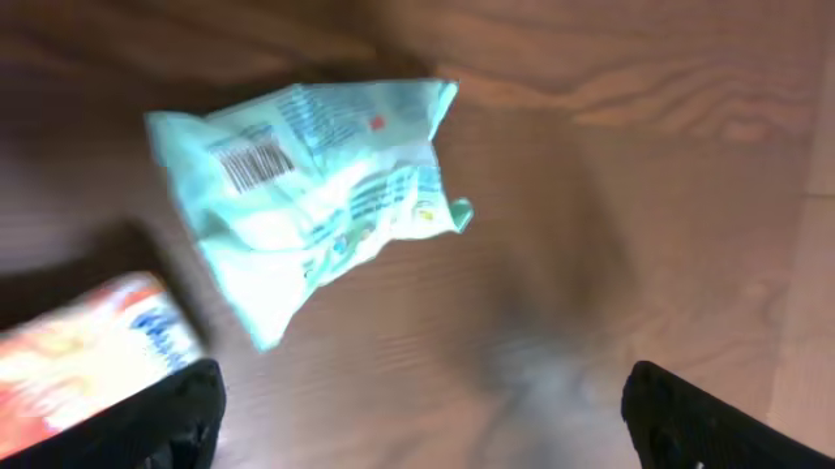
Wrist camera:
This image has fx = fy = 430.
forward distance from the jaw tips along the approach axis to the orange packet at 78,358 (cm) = 2.7
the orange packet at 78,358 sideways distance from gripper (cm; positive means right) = -10.3
